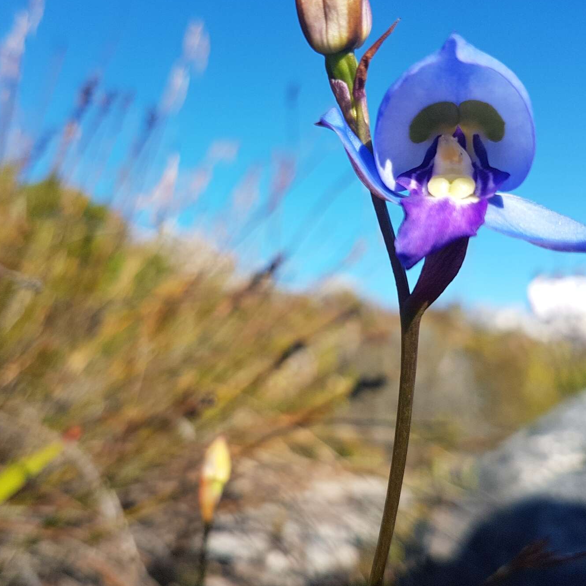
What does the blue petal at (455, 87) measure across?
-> 0.7 inches.
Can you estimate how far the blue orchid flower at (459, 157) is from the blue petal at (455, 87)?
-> 0.4 inches.
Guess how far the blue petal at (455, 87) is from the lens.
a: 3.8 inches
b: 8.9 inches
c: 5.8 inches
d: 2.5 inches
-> a
